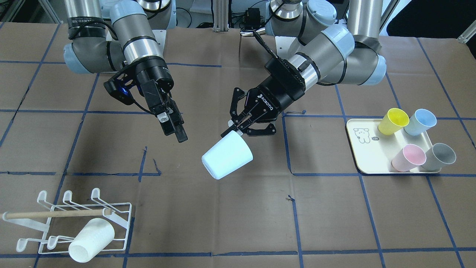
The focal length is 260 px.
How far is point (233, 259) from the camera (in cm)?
72.7
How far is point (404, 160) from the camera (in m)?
0.837
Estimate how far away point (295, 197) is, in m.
0.828
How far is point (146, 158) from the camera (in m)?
0.871
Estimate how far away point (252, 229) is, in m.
0.771
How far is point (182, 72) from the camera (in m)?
1.059
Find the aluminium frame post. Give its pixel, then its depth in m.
(220, 7), 1.092 m
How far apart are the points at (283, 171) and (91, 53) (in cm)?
64.4
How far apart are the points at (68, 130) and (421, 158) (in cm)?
119.4
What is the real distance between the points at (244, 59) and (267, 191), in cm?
58.3
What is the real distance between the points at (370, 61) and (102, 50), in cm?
64.8
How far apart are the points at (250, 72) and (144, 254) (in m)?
0.763
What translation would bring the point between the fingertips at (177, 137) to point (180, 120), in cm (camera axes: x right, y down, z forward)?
-0.5, -3.8, 4.9
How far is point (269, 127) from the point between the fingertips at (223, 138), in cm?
9.6
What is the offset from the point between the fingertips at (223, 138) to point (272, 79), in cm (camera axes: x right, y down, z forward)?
9.9, -11.9, -1.9
